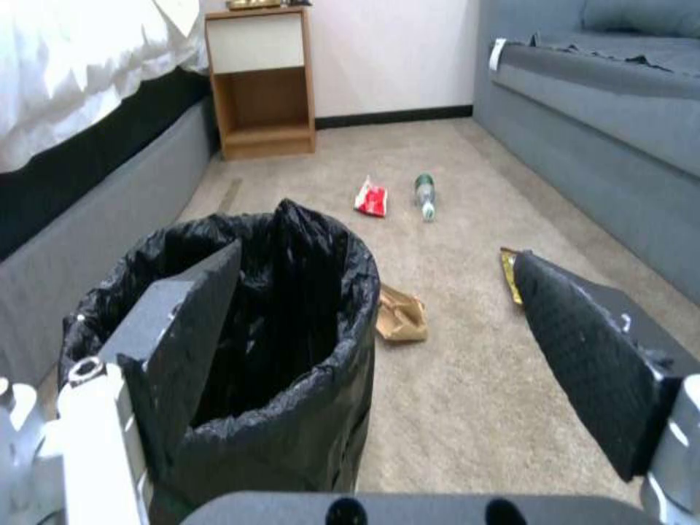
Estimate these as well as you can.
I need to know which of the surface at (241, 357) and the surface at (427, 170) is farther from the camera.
surface at (427, 170)
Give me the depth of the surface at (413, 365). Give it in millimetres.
636
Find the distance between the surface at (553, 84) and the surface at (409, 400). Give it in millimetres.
943
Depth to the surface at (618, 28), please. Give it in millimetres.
1355
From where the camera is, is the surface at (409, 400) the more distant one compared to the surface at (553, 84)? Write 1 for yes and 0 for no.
0
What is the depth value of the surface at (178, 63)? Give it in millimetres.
1200
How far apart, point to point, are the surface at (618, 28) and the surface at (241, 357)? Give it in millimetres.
1666
